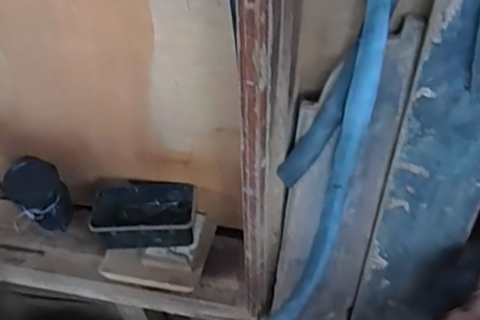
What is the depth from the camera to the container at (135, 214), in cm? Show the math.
Opposite edges: (91, 214), (194, 214)
Real size across the line of sight ≈ 15.2 cm
Size in the image = 194 - 91 = 103 px
Focal length ≈ 490 px
Depth = focal length × real size / size in the image = 490 × 15.2 / 103 = 72.3 cm
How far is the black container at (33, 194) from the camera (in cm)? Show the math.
Opposite edges: (18, 158), (64, 231)
Real size across the line of sight ≈ 13.4 cm
Size in the image = √((64 - 18)² + (231 - 158)²) = 86 px
Depth = focal length × real size / size in the image = 490 × 13.4 / 86 = 76.3 cm
